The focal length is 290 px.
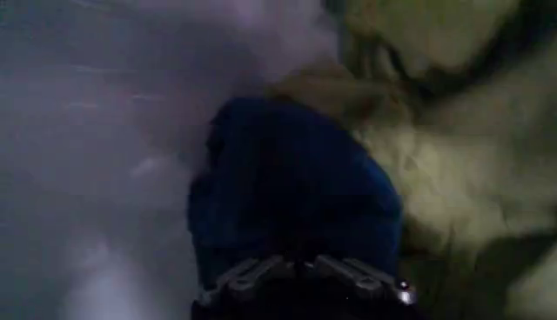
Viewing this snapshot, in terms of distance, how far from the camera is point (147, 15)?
0.538 ft

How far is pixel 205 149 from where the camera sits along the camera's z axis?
189 mm

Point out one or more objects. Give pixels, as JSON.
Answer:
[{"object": "navy garment", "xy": [295, 188]}]
